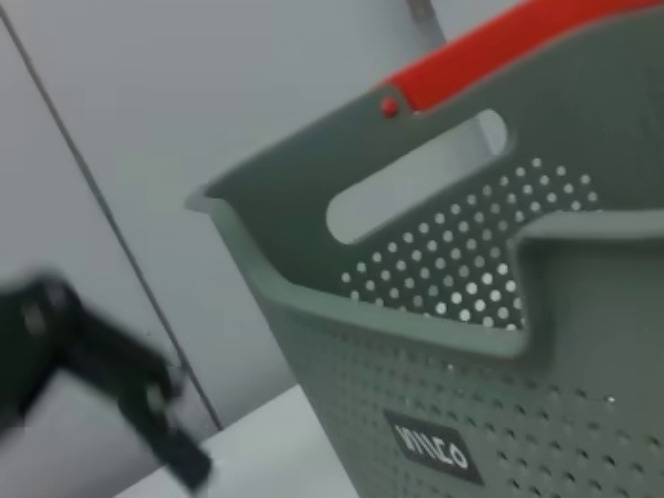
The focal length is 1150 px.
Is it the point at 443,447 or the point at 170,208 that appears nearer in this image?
the point at 443,447

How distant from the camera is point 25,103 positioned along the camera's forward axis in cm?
74.3

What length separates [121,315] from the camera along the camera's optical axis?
2.562ft

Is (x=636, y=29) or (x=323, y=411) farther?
(x=636, y=29)

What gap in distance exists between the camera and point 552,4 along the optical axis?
0.60 m

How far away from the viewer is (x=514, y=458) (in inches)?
13.59

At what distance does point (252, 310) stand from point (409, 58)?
216 mm

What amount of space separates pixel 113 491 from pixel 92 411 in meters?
0.06

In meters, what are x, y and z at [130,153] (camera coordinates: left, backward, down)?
(0.135, -0.773, -0.064)

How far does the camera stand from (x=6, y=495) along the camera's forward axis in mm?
761

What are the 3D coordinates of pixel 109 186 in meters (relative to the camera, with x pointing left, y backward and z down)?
(0.149, -0.770, -0.042)

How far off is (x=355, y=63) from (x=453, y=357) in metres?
0.52

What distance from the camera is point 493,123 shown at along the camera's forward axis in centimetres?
87.8

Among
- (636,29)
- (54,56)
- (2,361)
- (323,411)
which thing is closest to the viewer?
(2,361)

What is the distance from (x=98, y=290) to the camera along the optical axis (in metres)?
0.77

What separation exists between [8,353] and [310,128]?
224mm

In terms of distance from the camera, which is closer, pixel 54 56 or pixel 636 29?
pixel 636 29

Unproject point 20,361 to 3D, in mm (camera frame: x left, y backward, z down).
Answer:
(101, -372, 37)

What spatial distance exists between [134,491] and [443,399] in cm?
42.9

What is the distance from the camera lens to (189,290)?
2.619 feet

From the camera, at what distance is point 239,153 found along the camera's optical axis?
0.80 meters

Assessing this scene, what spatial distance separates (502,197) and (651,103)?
0.283 ft

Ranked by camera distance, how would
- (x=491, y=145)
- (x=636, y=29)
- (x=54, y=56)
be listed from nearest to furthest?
(x=636, y=29)
(x=54, y=56)
(x=491, y=145)
